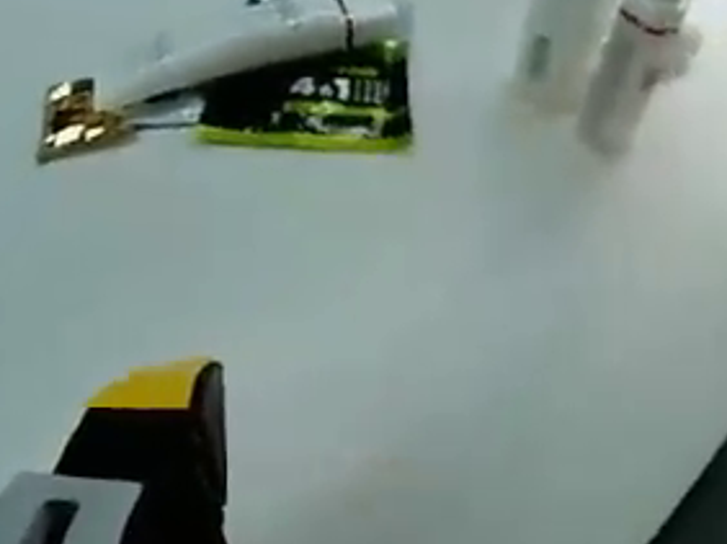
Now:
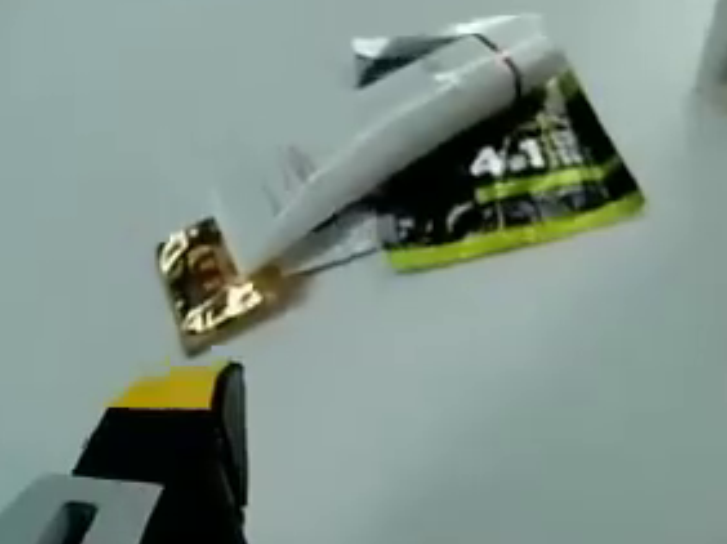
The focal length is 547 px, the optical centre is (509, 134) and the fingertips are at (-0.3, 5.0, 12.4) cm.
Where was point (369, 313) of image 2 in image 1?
[170, 164]
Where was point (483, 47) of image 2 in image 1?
[333, 3]
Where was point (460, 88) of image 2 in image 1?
[299, 27]
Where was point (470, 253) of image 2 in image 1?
[255, 142]
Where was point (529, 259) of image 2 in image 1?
[299, 159]
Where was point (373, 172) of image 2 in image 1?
[208, 69]
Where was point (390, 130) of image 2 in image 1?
[232, 42]
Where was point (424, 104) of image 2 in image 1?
[265, 31]
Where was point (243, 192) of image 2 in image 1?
[118, 61]
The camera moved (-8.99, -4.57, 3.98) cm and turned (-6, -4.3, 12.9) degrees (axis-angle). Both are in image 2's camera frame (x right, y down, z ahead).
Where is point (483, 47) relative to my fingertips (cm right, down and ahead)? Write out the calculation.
In image 1: (333, 3)
Lens distortion: too large to triangulate
Depth by eye ≈ 27.0 cm
Right of the camera = (x − centre x) × depth ÷ focal length = (483 − 509) × 27.0 ÷ 547 = -1.3 cm
Down from the camera = (y − centre y) × depth ÷ focal length = (47 − 134) × 27.0 ÷ 547 = -4.3 cm
From the fingertips = (right, down, depth) − fingertips = (-1.3, -4.3, 27.0) − (-0.3, 5.0, 12.4) = (-1.0, -9.3, 14.6) cm
Between the fingers? no
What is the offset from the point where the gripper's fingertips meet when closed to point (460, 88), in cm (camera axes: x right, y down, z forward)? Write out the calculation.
In image 1: (299, 27)
Lens distortion: too large to triangulate
Depth by eye ≈ 25.2 cm
Right of the camera = (x − centre x) × depth ÷ focal length = (460 − 509) × 25.2 ÷ 547 = -2.3 cm
Down from the camera = (y − centre y) × depth ÷ focal length = (88 − 134) × 25.2 ÷ 547 = -2.1 cm
From the fingertips = (right, down, depth) − fingertips = (-2.3, -2.1, 25.2) − (-0.3, 5.0, 12.4) = (-2.0, -7.1, 12.8) cm
Between the fingers? no
